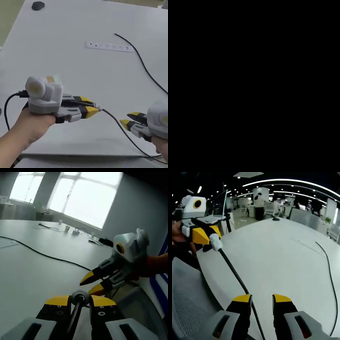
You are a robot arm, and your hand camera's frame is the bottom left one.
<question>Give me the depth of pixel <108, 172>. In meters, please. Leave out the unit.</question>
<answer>2.020</answer>
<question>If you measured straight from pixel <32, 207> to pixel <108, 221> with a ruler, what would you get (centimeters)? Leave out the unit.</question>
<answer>180.9</answer>
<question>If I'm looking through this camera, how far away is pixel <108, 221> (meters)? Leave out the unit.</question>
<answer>2.331</answer>
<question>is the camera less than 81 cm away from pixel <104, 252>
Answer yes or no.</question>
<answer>no</answer>
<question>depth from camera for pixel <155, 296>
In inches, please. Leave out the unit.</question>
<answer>57.2</answer>
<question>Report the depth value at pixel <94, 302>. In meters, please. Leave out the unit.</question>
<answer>0.095</answer>
